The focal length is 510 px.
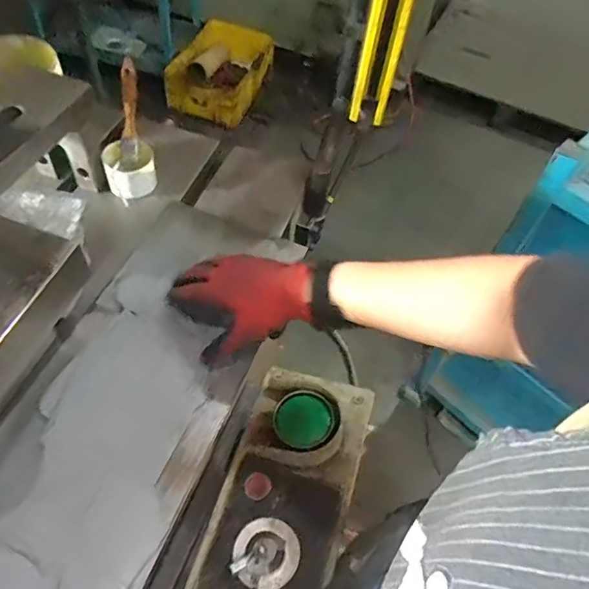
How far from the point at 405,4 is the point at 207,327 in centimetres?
46.1

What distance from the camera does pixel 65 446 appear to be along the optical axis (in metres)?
0.498

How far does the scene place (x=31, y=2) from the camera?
2.038m

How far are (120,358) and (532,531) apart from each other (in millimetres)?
435

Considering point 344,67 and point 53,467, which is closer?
point 53,467

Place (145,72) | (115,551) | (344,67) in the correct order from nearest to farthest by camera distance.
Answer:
(115,551), (344,67), (145,72)

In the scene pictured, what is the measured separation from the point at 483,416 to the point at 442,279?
114.0 cm

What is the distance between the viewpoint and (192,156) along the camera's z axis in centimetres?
75.1

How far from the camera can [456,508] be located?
25.9cm

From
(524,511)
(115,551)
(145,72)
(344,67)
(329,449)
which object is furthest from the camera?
(145,72)

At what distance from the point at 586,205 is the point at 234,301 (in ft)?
2.143

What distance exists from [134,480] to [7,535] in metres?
0.110

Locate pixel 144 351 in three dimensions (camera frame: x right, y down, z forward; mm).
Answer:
(-161, 61, 549)

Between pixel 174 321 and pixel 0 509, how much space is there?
0.779ft

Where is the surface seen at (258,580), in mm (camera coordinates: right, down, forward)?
(-36, 285, 511)

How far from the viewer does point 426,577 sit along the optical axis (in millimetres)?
240

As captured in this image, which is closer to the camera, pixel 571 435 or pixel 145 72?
pixel 571 435

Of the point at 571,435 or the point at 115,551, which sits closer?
the point at 571,435

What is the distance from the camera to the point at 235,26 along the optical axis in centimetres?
236.3

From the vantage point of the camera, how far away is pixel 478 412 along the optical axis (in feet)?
4.709

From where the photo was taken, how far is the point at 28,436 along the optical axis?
0.498 m

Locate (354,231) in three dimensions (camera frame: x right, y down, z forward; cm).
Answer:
(28.2, -29.4, 239.4)

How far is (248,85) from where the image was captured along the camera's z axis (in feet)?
7.477
